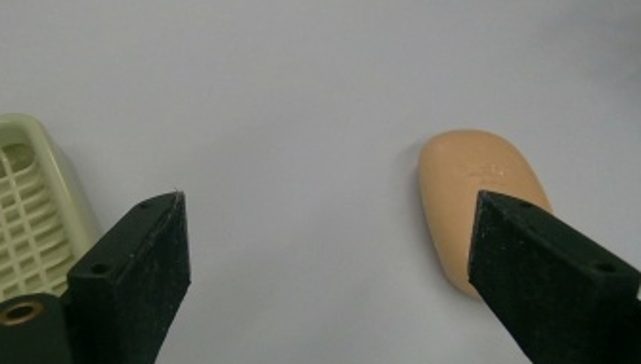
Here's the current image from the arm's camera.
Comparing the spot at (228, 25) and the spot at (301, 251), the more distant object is the spot at (228, 25).
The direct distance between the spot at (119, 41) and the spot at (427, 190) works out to 23 cm.
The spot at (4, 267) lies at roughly 16 cm from the camera.
